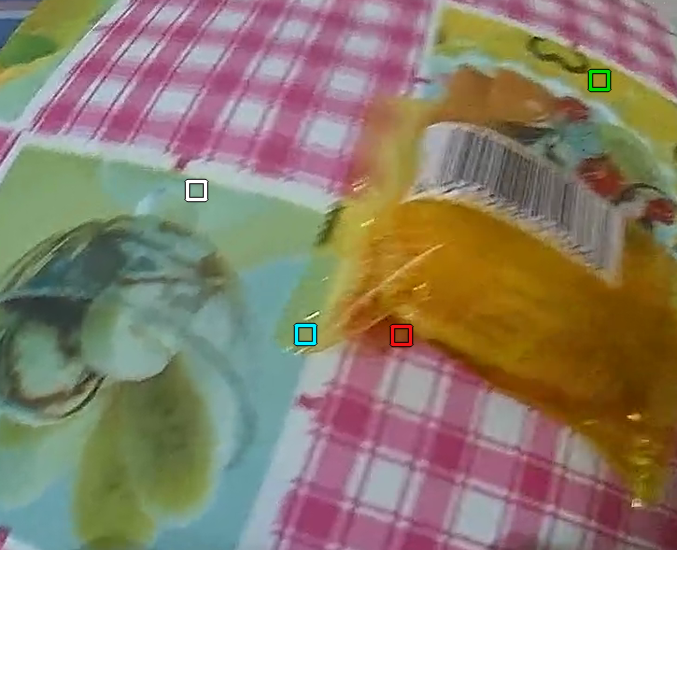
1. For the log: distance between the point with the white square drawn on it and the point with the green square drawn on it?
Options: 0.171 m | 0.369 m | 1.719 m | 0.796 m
0.171 m
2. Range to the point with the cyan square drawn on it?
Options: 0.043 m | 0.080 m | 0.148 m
0.148 m
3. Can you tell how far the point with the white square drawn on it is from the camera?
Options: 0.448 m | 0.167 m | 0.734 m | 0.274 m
0.167 m
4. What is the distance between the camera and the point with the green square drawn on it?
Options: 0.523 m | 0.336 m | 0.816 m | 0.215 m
0.215 m
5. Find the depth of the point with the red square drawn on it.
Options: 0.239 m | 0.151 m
0.151 m
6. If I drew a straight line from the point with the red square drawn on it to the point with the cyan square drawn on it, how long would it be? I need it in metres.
0.026 m
